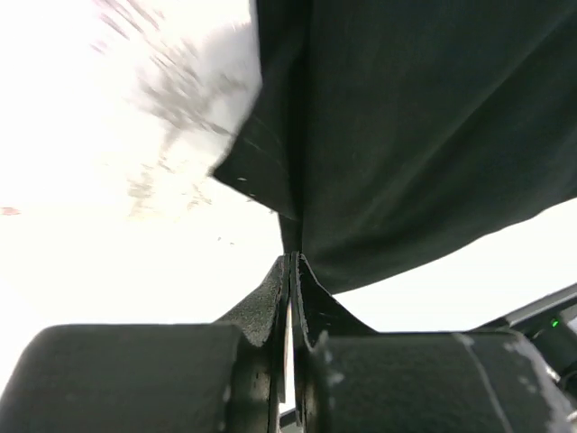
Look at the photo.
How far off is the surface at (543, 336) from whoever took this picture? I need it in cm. I'd estimate 49.8 cm.
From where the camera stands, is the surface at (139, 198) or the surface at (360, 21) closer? The surface at (360, 21) is nearer.
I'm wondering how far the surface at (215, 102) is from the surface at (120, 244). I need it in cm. Around 7.5 cm, point to point.
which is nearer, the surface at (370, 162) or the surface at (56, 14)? That would be the surface at (56, 14).
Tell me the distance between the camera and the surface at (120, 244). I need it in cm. The camera is 15.1 cm from the surface at (120, 244).
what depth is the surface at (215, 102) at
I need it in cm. It's about 12.8 cm away.
